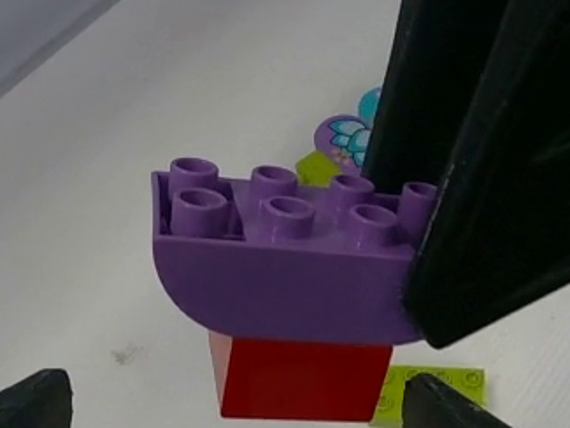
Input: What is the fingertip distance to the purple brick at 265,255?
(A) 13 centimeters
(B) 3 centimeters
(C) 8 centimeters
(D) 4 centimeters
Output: (D) 4 centimeters
